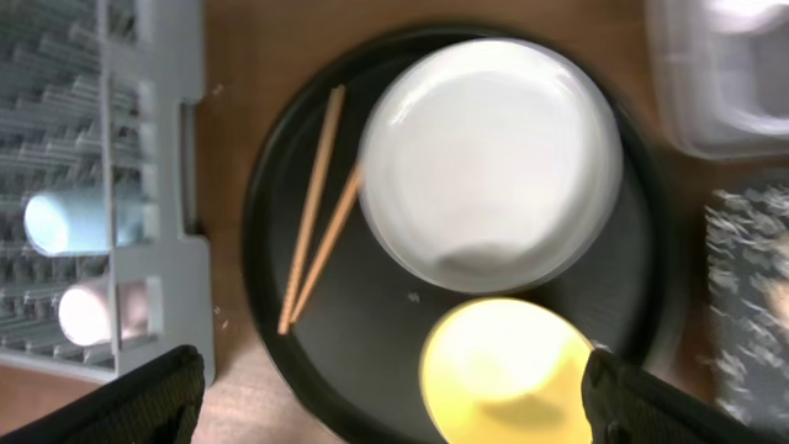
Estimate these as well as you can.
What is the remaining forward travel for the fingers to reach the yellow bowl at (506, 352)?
About 6.5 in.
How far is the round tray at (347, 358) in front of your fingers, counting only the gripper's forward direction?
Still 8.4 in.
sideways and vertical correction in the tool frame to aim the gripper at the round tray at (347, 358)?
In gripper coordinates, pointing the fingers straight at the round tray at (347, 358) calls for a shift of 1.7 in to the left and 7.8 in down.
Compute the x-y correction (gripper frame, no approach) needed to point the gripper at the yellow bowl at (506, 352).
Shift 3.4 in to the right and 5.8 in down.
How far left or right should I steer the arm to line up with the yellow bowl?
Estimate: 3.4 in to the right.
